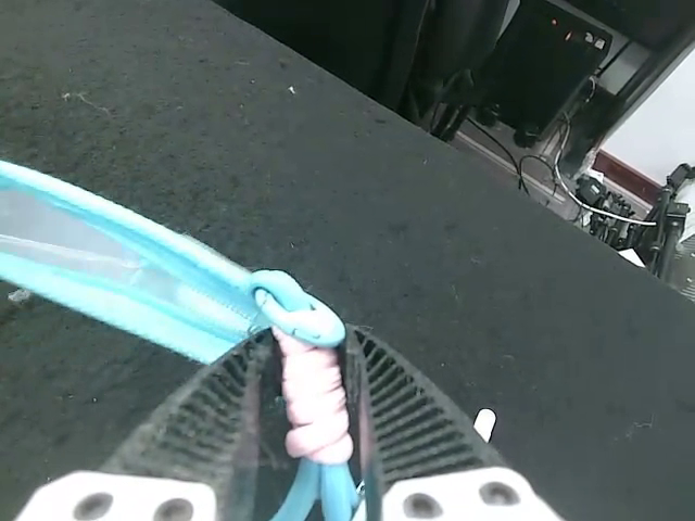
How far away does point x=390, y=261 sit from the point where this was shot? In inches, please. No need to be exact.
15 in.
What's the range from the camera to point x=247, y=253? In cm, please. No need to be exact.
35 cm.
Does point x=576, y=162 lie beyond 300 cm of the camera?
No.
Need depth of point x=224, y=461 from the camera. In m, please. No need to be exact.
0.09 m.
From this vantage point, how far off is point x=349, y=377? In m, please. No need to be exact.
0.12 m.
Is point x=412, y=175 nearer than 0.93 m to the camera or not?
Yes.
